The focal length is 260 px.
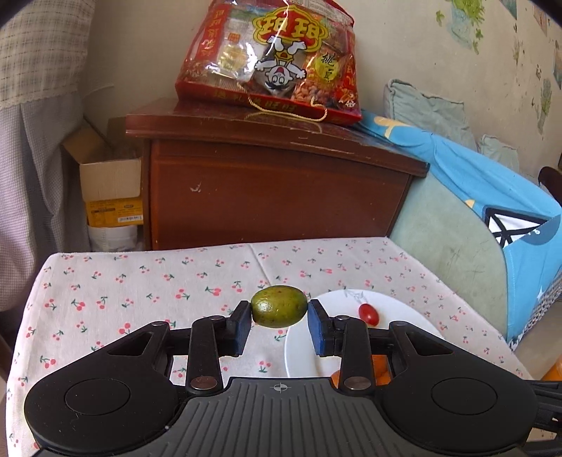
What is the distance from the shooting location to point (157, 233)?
0.346 metres

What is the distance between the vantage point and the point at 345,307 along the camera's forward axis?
29.3cm

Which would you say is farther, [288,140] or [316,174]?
[316,174]

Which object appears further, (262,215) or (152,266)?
(262,215)

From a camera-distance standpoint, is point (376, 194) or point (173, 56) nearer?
point (376, 194)

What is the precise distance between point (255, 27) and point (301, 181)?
35.0 centimetres

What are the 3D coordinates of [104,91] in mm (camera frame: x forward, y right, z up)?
(487, -467, 400)

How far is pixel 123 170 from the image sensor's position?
0.384m

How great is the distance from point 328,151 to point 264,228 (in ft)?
0.485

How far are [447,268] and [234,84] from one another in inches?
20.41

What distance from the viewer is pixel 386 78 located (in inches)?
26.82

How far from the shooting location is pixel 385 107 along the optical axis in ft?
2.040

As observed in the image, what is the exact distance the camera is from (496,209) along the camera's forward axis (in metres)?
0.297

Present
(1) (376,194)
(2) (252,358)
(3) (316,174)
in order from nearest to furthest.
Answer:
(2) (252,358) → (3) (316,174) → (1) (376,194)

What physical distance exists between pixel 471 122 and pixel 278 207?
1.084 m

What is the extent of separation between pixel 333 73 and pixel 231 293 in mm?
477

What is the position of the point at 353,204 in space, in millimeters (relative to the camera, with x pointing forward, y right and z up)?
(431, 122, 65)

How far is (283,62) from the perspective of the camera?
425 mm

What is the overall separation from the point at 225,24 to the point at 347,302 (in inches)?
21.87

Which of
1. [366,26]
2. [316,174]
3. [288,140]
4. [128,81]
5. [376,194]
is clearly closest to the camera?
[288,140]

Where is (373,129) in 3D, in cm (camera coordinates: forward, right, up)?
(55.5, 21.7, 26.9)

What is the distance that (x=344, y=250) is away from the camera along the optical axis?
41.6cm

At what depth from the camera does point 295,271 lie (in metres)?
0.343
